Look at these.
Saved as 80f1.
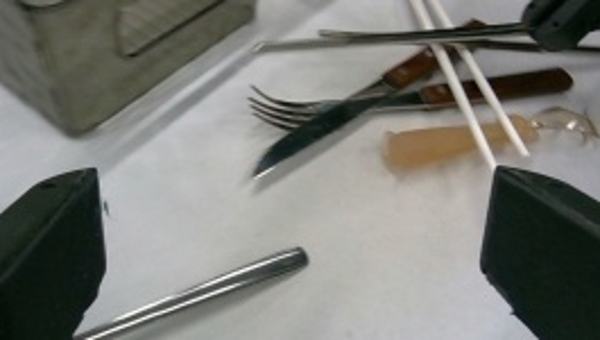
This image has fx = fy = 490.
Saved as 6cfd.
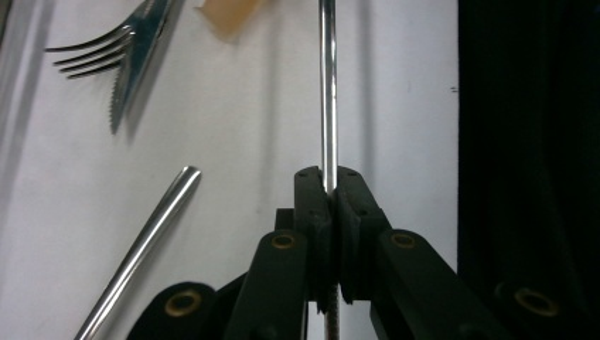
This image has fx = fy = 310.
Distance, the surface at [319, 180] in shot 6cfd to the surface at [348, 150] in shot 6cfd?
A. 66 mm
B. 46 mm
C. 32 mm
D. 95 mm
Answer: B. 46 mm
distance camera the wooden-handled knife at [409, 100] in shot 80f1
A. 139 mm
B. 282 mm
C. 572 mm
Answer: B. 282 mm
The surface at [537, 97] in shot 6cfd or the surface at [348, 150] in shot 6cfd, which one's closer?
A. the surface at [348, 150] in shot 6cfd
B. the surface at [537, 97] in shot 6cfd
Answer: A. the surface at [348, 150] in shot 6cfd
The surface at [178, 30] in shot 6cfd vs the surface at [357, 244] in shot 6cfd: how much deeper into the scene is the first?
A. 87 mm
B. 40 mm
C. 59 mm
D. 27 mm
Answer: A. 87 mm
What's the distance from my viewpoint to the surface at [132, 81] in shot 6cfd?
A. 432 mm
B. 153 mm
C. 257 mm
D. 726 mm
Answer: B. 153 mm
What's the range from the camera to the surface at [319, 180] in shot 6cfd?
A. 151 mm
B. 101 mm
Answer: B. 101 mm
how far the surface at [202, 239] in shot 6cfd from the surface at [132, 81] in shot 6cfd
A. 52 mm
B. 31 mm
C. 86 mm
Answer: C. 86 mm
